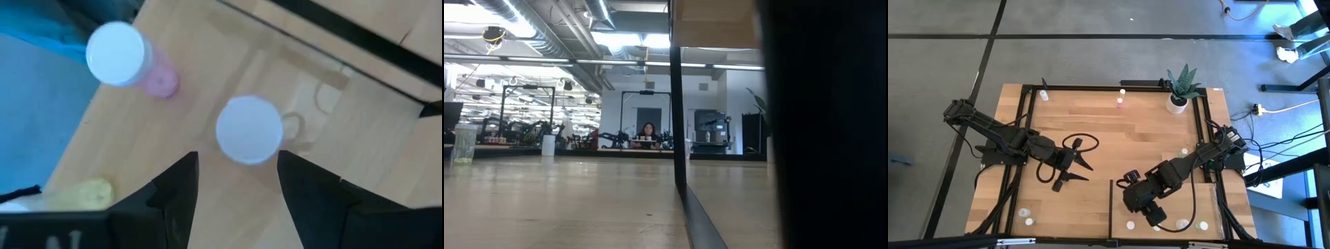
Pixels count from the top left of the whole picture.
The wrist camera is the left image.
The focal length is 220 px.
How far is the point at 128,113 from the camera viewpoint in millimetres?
154

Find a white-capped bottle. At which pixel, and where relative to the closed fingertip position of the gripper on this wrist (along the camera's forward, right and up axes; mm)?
(249,130), offset (-25, 1, 15)

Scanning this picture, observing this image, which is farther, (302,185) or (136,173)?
(136,173)

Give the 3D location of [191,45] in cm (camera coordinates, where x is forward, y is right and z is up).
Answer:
(15.2, -1.9, 5.2)

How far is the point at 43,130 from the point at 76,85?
306 millimetres

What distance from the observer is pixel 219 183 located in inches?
5.78

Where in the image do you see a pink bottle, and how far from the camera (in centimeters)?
(121, 56), 9.2 centimeters

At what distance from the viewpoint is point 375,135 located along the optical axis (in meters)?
0.14

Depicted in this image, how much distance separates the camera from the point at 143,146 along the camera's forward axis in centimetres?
15.3

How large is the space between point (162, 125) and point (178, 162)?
0.07 m

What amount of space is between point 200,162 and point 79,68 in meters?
1.29

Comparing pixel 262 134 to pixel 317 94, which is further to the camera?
pixel 317 94

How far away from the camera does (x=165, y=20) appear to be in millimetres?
154

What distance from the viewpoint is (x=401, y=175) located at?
10.55 inches

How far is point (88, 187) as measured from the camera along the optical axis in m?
0.14

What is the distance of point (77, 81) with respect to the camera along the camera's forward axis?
3.806 ft

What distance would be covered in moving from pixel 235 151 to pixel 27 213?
6.2 cm

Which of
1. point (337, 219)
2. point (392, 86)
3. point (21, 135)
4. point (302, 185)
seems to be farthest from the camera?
point (21, 135)

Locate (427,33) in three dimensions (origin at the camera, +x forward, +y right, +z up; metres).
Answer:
(0.268, 0.254, 0.108)
